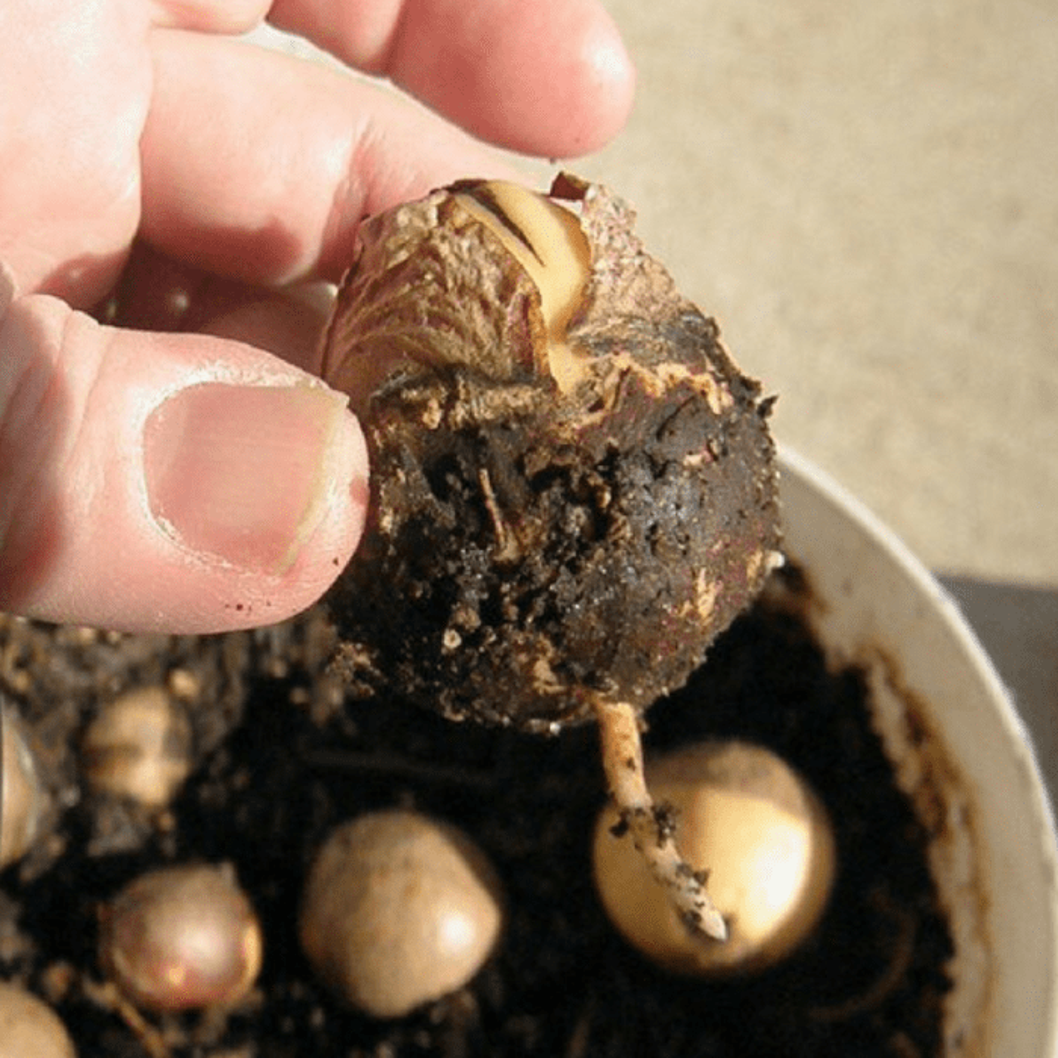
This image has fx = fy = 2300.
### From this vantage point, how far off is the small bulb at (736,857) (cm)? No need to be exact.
22 centimetres

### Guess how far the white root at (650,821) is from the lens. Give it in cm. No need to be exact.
19 centimetres

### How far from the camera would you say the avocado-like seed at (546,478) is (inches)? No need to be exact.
7 inches

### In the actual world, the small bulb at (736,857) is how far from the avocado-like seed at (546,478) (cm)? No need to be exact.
6 centimetres

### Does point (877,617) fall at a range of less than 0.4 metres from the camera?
yes

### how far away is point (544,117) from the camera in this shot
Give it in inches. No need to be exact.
9 inches

